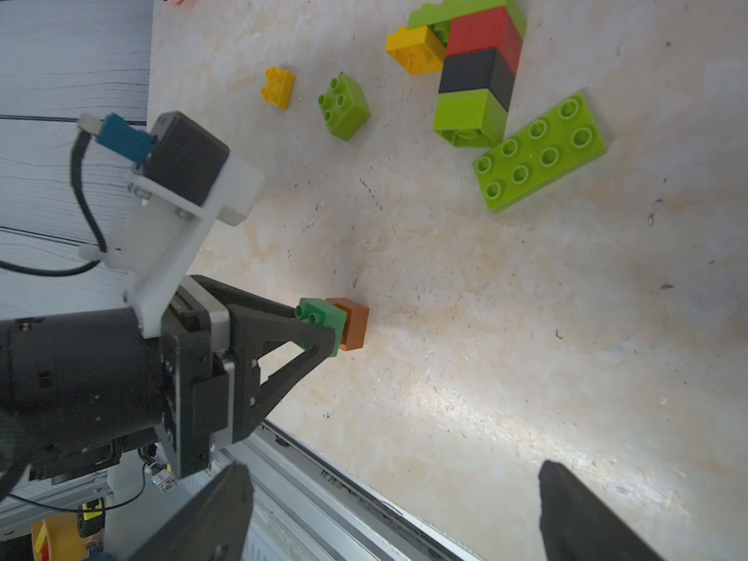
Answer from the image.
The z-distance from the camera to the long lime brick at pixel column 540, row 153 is 6.9 inches.
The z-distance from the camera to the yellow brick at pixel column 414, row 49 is 8.4 inches.
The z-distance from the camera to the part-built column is 7.0 inches.
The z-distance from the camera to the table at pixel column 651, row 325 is 6.2 inches.
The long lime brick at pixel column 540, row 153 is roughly 1.3 inches across.
